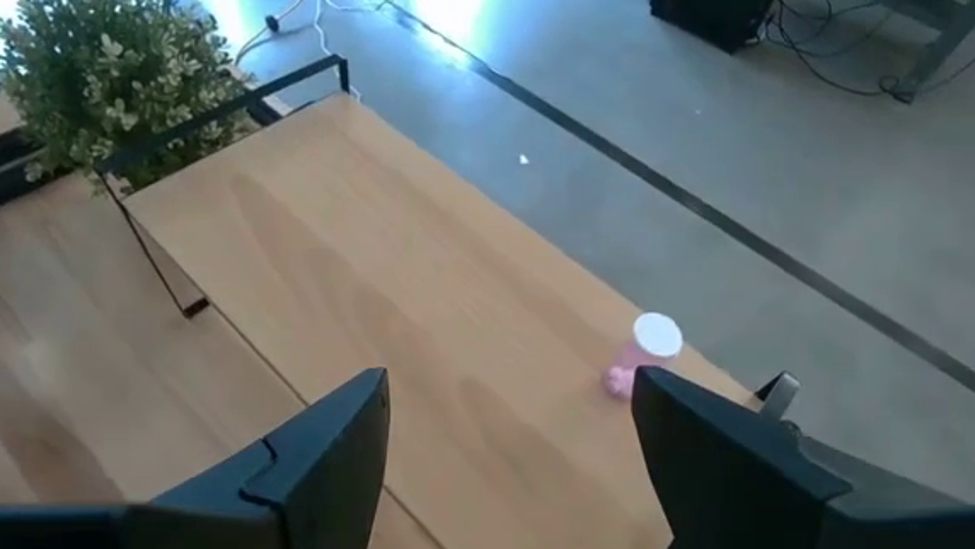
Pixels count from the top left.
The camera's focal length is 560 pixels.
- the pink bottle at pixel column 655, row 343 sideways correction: 8.5 cm to the right
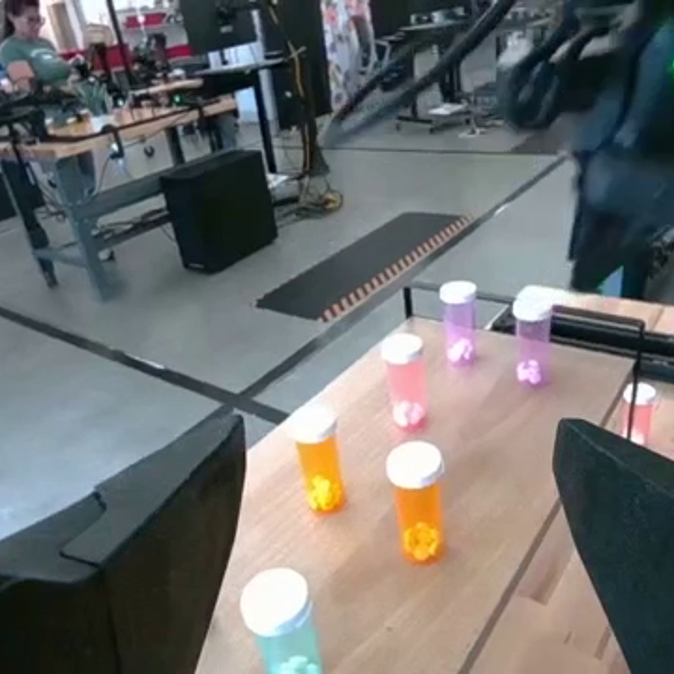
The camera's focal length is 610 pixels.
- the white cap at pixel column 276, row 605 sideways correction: 4.2 cm to the left
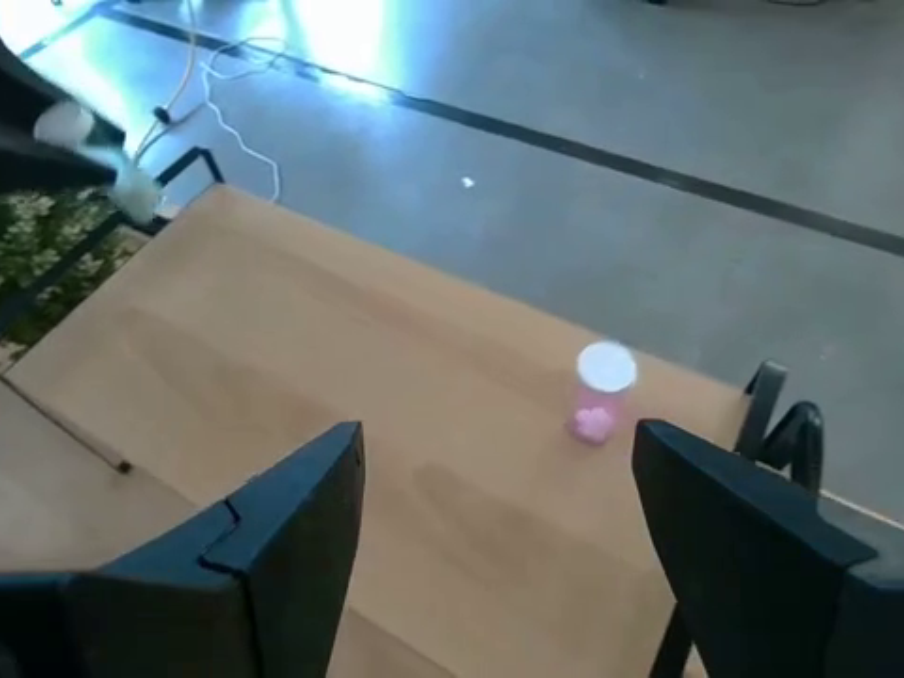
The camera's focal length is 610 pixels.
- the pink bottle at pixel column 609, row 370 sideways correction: 6.0 cm to the right
